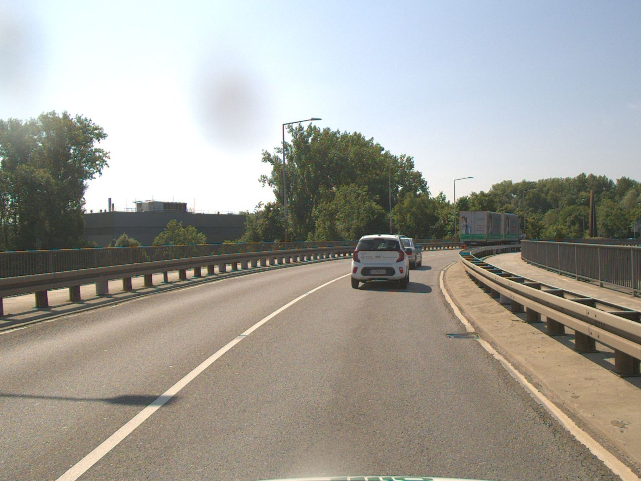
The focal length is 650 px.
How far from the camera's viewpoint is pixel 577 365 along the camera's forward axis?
7.05 metres

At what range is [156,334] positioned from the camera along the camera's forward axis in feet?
33.3

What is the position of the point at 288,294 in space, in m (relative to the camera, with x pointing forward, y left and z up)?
(16.69, 0.81, -1.31)

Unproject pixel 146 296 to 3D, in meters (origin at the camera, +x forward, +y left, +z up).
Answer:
(15.85, 4.20, -1.29)

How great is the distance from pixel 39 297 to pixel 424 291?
31.2ft

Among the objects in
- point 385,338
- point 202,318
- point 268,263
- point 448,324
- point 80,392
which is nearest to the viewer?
point 80,392

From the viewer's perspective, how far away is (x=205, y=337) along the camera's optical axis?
31.9ft

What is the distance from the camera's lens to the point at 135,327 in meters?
10.9

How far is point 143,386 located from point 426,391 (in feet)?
9.29

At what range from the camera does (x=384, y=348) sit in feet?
28.7

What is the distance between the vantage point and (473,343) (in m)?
9.08

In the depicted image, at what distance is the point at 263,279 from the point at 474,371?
1515 centimetres

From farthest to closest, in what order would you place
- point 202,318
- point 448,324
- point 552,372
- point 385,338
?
point 202,318 → point 448,324 → point 385,338 → point 552,372

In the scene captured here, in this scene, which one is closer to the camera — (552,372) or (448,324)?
(552,372)

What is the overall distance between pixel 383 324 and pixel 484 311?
234 cm

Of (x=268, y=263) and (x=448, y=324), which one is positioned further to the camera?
(x=268, y=263)

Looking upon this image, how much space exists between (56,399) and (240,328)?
469cm

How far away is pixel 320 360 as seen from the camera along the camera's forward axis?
8.01m

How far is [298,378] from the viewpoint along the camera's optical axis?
702 centimetres

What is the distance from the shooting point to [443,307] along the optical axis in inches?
542

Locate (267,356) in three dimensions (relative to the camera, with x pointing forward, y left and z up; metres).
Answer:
(8.26, 0.67, -1.40)

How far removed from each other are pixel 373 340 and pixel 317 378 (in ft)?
8.11

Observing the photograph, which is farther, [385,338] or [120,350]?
[385,338]
